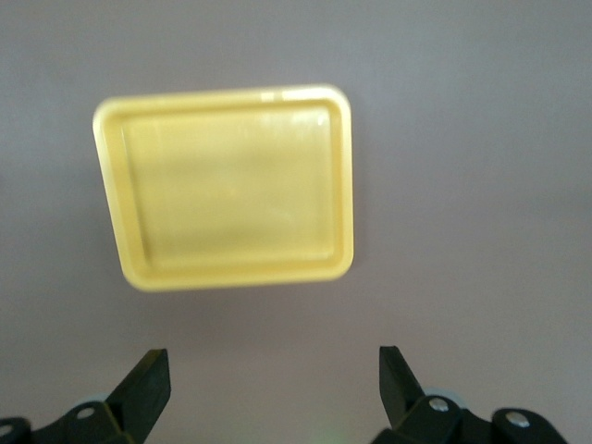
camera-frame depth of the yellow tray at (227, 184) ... 51 centimetres
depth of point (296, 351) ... 59 centimetres
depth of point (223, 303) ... 56 centimetres
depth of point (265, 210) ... 52 centimetres
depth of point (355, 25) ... 46 centimetres
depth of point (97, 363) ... 59 centimetres
